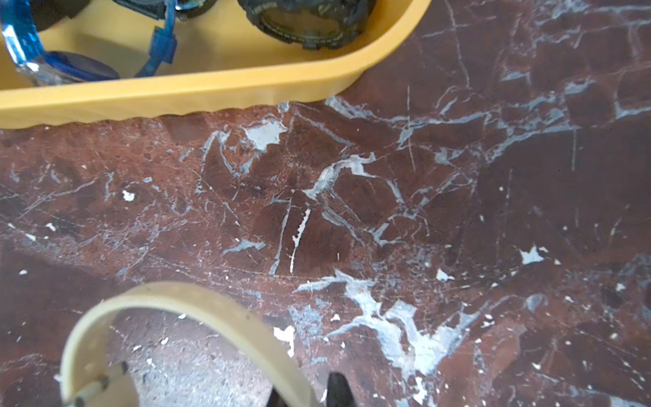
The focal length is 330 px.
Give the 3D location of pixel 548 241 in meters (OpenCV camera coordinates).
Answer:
(0.122, 0.019, 0.192)

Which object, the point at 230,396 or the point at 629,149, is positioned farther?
the point at 629,149

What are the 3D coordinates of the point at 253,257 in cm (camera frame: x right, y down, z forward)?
(-3.9, 2.6, 17.8)

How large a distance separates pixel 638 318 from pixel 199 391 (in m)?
0.240

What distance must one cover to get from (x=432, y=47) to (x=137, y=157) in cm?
17.1

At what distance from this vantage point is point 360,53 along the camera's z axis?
4.67 inches

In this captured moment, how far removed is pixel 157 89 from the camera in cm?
11.2

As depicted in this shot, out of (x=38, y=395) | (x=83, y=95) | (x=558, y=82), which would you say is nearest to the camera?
(x=83, y=95)

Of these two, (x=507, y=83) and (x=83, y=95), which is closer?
(x=83, y=95)

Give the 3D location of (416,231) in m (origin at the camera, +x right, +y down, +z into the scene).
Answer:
(0.048, 0.014, 0.186)

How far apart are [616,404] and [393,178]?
166 mm

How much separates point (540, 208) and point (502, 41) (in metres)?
0.089

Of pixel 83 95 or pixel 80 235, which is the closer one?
pixel 83 95

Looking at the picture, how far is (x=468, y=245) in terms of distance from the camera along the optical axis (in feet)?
0.617

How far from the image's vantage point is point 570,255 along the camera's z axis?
19.3cm

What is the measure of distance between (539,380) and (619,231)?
0.290 ft

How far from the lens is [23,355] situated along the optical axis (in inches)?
6.54

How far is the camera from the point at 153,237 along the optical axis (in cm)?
17.3

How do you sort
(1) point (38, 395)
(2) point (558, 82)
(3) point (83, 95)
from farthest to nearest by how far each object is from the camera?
(2) point (558, 82)
(1) point (38, 395)
(3) point (83, 95)

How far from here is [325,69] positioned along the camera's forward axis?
118 mm

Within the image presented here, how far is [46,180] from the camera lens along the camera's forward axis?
169 millimetres

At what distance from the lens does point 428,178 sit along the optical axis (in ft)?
0.614

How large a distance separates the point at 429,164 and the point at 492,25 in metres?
0.082
